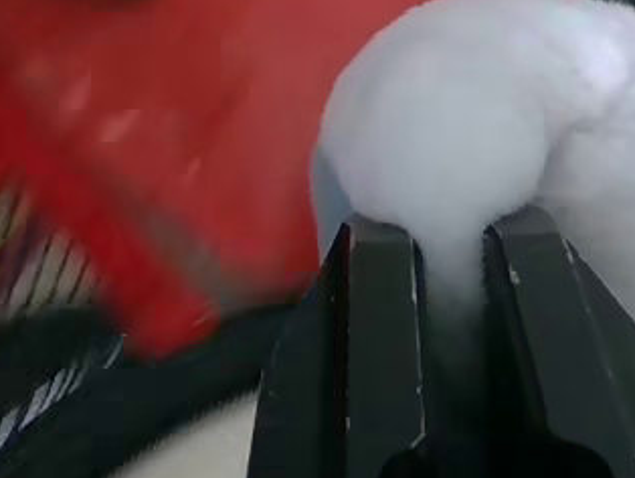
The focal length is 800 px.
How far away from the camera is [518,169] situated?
8.6 cm

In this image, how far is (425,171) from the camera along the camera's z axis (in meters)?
0.085

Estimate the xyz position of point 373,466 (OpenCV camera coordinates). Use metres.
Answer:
(0.004, 0.017, 0.061)

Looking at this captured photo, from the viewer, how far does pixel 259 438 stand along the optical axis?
0.217 feet

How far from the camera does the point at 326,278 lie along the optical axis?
0.080 m

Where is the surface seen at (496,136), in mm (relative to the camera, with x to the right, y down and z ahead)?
(19, -11, 86)

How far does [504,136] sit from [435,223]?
13 millimetres

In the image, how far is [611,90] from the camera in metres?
0.097

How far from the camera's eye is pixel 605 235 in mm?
94

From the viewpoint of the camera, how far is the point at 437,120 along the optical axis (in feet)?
0.282

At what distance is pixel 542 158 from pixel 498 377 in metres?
0.028

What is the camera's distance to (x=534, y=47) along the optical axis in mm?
94

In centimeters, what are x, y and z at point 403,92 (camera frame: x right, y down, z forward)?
(1.0, -1.7, 8.9)

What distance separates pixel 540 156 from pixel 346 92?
0.080 ft

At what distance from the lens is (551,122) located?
9.2 centimetres

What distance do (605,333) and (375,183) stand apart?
2.9cm
